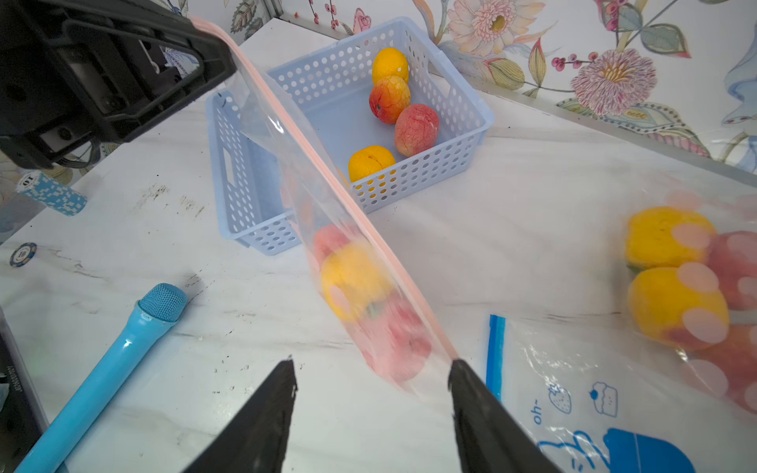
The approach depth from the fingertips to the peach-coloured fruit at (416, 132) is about 31.0 cm.
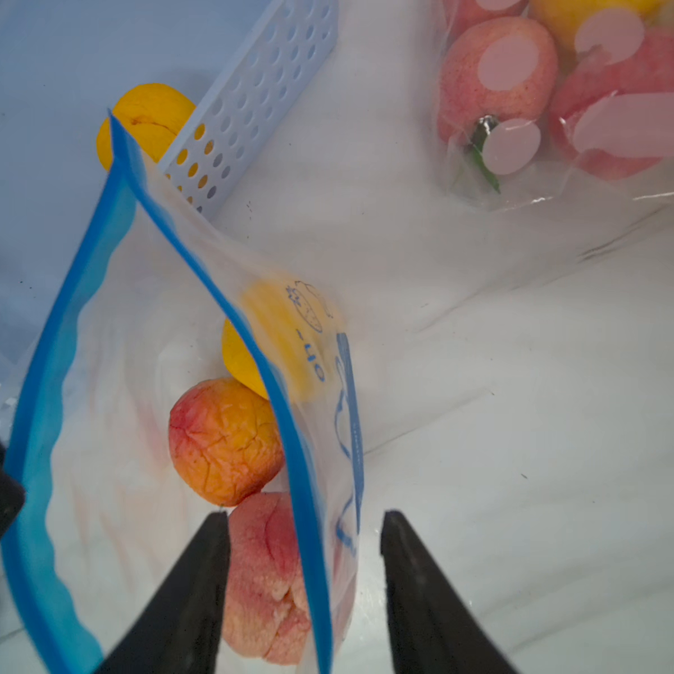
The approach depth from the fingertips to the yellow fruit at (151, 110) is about 17.0 cm.
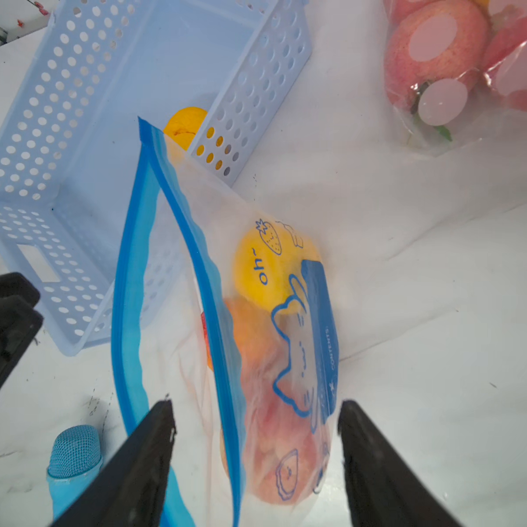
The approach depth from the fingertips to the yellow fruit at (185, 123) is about 20.9 cm.
